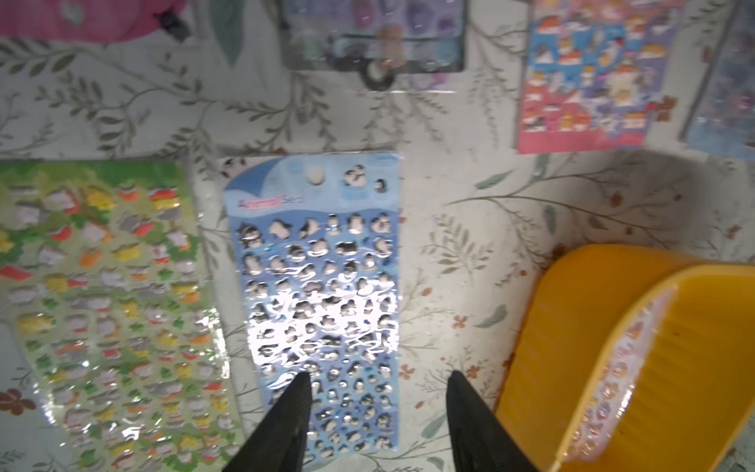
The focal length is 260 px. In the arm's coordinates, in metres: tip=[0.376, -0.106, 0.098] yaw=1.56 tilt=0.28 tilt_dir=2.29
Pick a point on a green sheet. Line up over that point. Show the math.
Green sheet: at (102, 306)
Going straight down, the gripper lands at: (351, 282)
Error right in the image ≈ -0.138 m
Error up in the image ≈ 0.000 m
Image right, in the arm's axes = (cos(yaw), sin(yaw)) = (cos(1.56), sin(1.56)) = (0.011, 1.000)
Image up, in the arm's axes = (-sin(yaw), cos(yaw)) = (-1.000, 0.011)
Move = error right * image right + error up * image up = -0.138 * (0.011, 1.000) + 0.000 * (-1.000, 0.011) = (-0.002, -0.138) m
New position = tip + move = (0.376, -0.106) + (-0.002, -0.138) = (0.374, -0.244) m
Length of the move = sqrt((-0.002)^2 + (-0.138)^2) = 0.138 m
Lined up to begin with (within 0.02 m)? 0.138 >= 0.02, so no
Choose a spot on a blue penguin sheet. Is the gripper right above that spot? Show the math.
Blue penguin sheet: at (322, 266)
Going straight down, the gripper lands at: (351, 282)
Error right in the image ≈ -0.018 m
Error up in the image ≈ 0.012 m
Image right, in the arm's axes = (cos(yaw), sin(yaw)) = (cos(1.56), sin(1.56)) = (0.011, 1.000)
Image up, in the arm's axes = (-sin(yaw), cos(yaw)) = (-1.000, 0.011)
Move = error right * image right + error up * image up = -0.018 * (0.011, 1.000) + 0.012 * (-1.000, 0.011) = (-0.012, -0.018) m
New position = tip + move = (0.376, -0.106) + (-0.012, -0.018) = (0.364, -0.124) m
Length of the move = sqrt((-0.012)^2 + (-0.018)^2) = 0.022 m
Lined up (within 0.02 m)? 0.022 >= 0.02, so no
